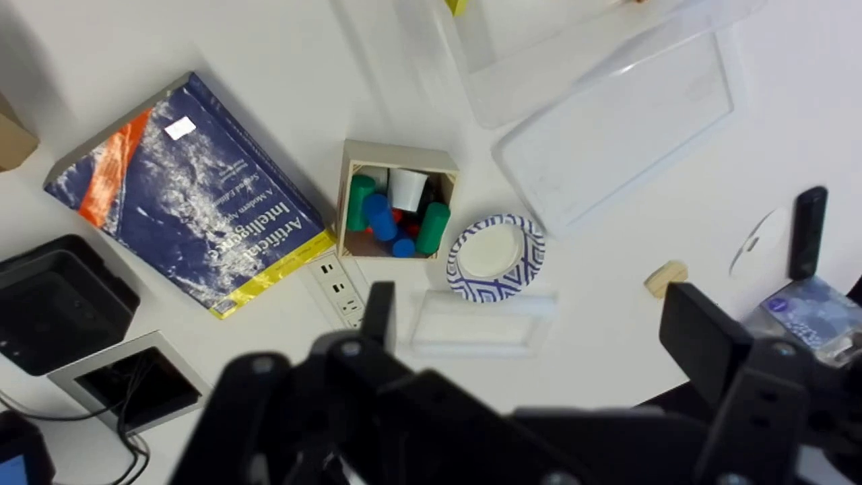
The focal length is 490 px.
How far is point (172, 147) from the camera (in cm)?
50.7
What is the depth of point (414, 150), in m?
0.619
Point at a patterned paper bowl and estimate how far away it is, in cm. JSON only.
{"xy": [495, 294], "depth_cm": 77.0}
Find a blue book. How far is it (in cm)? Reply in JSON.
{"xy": [195, 188], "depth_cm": 53.5}
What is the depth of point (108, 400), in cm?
69.6
